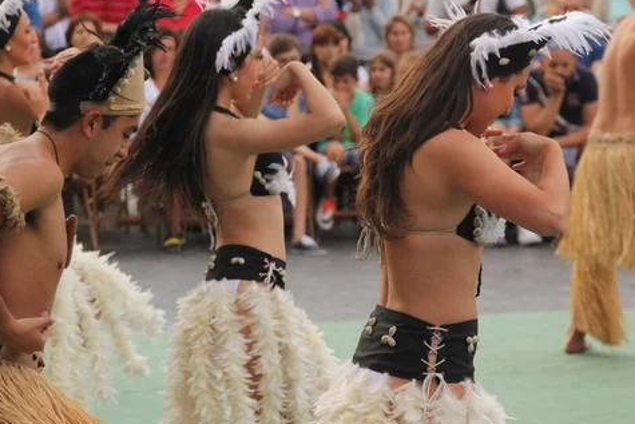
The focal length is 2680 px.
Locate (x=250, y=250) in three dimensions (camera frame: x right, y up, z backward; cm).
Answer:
(-21, -12, -852)

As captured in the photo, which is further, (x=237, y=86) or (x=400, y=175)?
(x=237, y=86)

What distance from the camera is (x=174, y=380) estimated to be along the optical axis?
8.48 meters

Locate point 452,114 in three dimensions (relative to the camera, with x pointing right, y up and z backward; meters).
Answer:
(0.32, 0.23, -6.34)

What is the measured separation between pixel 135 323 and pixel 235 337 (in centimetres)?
179

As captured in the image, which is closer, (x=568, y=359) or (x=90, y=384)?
(x=90, y=384)

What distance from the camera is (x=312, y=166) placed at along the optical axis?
2016cm

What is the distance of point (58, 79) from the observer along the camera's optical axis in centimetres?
650

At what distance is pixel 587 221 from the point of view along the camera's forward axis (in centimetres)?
1266

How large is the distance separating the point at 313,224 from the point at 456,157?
14177 millimetres

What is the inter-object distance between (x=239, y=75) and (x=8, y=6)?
1.45m

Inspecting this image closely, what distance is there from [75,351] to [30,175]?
352cm

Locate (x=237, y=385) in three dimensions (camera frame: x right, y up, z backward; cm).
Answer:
(-25, -54, -829)

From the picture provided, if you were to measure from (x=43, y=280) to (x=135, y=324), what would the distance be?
3955 mm

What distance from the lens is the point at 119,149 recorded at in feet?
21.7

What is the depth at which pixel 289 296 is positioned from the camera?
866 centimetres

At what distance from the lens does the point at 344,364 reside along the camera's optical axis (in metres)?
6.81

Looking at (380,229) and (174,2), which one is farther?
(174,2)

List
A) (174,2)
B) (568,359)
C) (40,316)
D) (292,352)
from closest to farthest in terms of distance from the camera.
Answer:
(40,316)
(292,352)
(568,359)
(174,2)

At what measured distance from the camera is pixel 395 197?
6.35 metres

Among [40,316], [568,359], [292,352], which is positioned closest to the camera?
[40,316]

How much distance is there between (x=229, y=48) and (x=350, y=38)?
1439 centimetres

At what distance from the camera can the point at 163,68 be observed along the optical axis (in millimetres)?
19041
